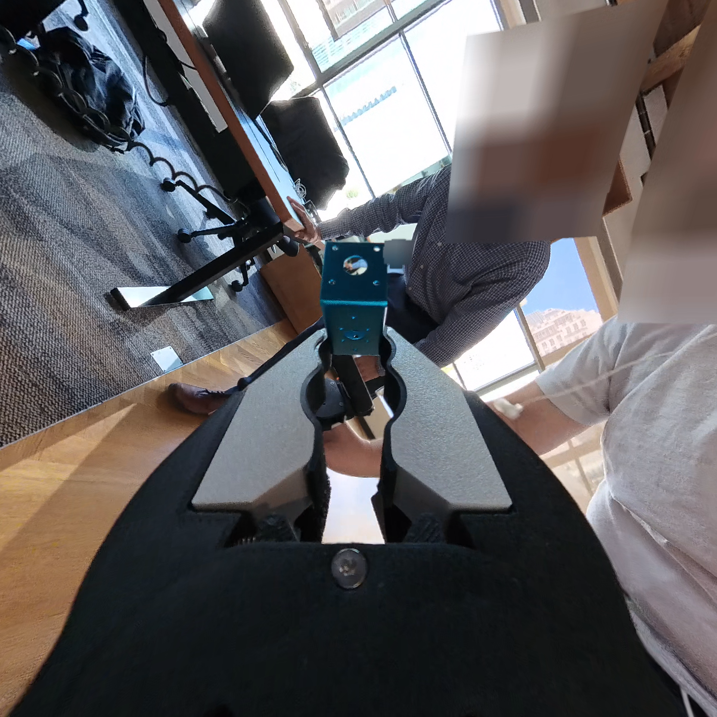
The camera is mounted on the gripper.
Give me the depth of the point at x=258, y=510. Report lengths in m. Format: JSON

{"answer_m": 0.064}

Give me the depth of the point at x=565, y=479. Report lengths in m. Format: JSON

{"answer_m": 3.432}

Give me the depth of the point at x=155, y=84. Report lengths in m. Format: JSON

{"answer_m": 2.276}

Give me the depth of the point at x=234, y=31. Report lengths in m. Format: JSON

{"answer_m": 0.951}

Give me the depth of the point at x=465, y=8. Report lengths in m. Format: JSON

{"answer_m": 2.517}

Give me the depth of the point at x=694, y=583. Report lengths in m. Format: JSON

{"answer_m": 0.254}

